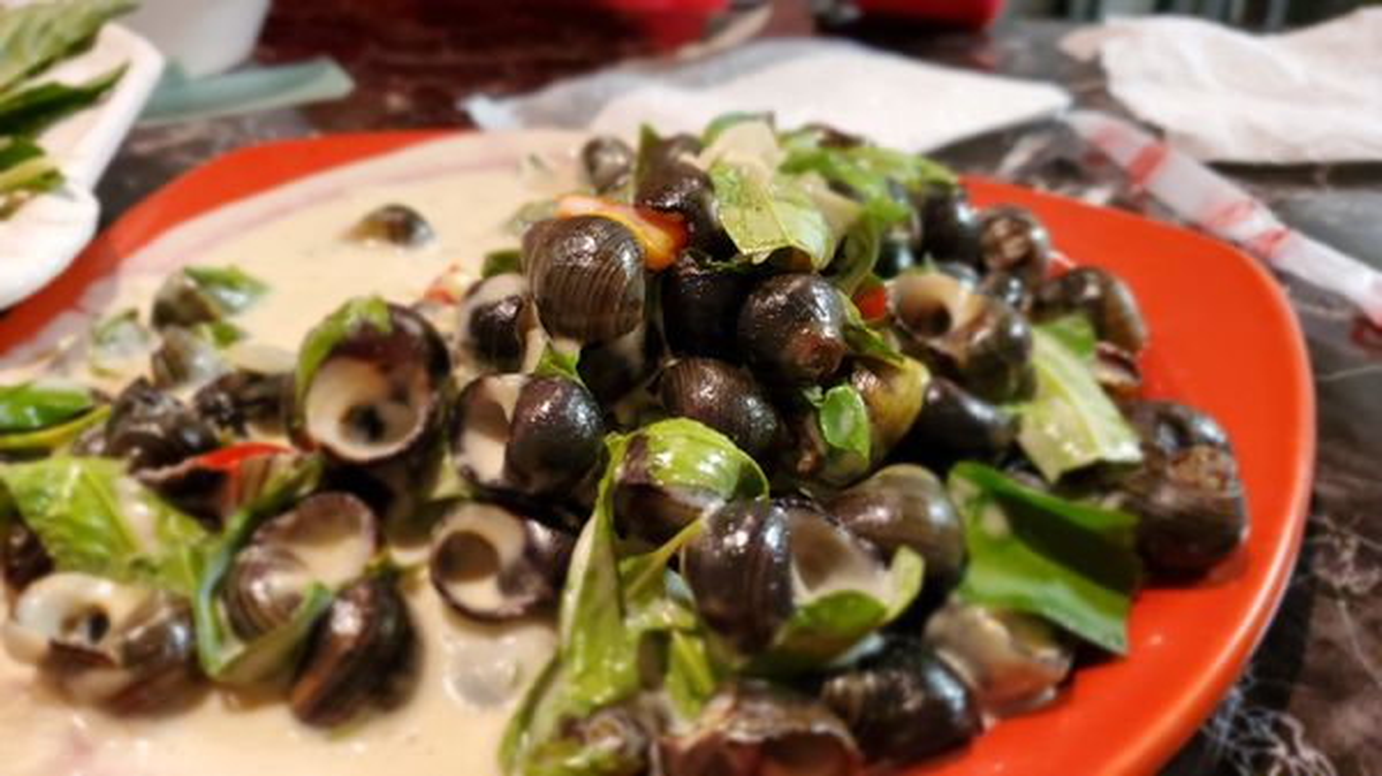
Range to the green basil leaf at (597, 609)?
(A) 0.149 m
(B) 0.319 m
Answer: B
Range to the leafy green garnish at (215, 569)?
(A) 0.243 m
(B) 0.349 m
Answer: B
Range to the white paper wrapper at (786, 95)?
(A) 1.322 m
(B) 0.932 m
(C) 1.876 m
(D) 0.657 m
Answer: D
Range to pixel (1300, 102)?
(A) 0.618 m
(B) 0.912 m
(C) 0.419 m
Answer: A
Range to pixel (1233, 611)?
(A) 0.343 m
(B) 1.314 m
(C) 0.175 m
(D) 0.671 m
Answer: A
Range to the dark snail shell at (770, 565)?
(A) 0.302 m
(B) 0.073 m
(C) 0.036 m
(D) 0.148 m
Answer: A
